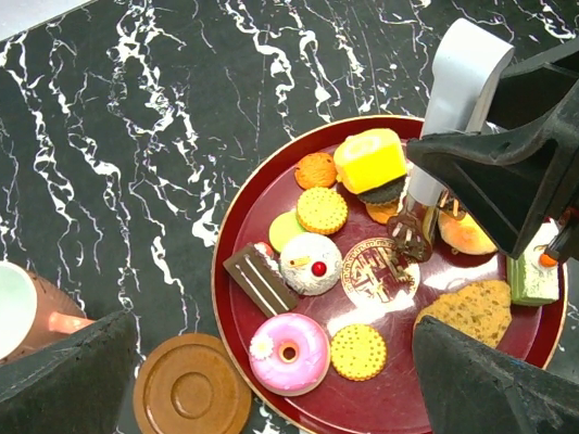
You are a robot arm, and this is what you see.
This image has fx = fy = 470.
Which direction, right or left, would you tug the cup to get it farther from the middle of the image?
left
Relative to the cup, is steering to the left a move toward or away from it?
toward
